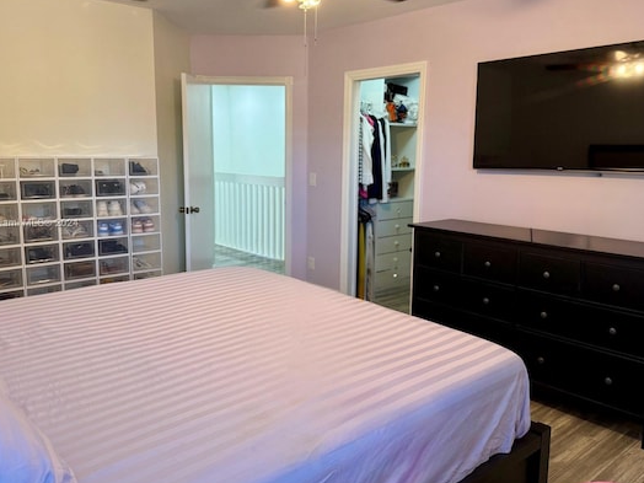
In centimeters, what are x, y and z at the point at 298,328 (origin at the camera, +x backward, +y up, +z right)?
(-203, -34, -10)

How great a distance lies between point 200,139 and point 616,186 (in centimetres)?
303

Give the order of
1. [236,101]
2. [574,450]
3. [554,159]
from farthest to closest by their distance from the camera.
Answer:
[236,101], [554,159], [574,450]

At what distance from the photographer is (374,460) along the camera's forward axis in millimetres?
1315

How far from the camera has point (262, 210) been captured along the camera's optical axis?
6.02 meters

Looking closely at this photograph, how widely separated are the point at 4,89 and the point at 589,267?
141 inches

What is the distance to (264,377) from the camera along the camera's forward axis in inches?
63.0

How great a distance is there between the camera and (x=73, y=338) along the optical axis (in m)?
1.89

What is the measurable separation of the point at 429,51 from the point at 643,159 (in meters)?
1.61

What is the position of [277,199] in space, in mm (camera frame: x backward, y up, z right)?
(-5808, 479, -514)

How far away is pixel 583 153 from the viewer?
112 inches

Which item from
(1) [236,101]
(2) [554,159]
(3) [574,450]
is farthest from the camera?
(1) [236,101]

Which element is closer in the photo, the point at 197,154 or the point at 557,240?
the point at 557,240

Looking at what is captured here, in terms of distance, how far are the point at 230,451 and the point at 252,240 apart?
16.6 feet

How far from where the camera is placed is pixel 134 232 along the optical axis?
3.70 meters

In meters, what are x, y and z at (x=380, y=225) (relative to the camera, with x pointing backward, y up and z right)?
(-4.66, 0.15, 0.53)

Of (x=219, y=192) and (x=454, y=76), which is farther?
(x=219, y=192)

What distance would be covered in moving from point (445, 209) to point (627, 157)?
1225mm

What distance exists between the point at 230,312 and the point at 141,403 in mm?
799

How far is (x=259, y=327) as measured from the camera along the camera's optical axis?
6.70ft

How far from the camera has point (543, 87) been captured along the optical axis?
2.98 metres

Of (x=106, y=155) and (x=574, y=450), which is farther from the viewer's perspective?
(x=106, y=155)

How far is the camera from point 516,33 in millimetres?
3139
